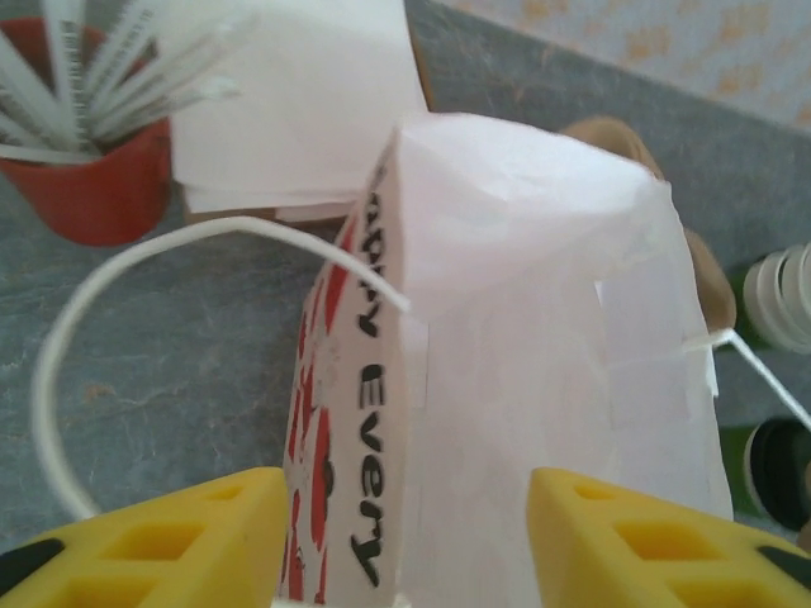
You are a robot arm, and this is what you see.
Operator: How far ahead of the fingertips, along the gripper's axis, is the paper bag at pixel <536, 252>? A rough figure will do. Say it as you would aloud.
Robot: seven inches
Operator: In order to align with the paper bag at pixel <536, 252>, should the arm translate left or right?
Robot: right
